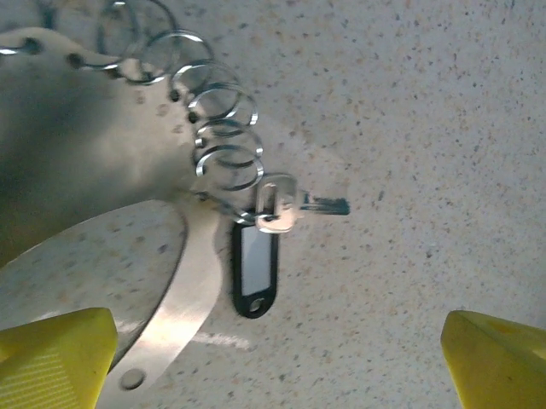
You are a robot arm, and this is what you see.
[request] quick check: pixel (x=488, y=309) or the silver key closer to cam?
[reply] the silver key
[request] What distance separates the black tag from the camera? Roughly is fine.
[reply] 14 cm
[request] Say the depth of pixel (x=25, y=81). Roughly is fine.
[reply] 9 cm
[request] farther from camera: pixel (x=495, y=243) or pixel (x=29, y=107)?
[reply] pixel (x=495, y=243)
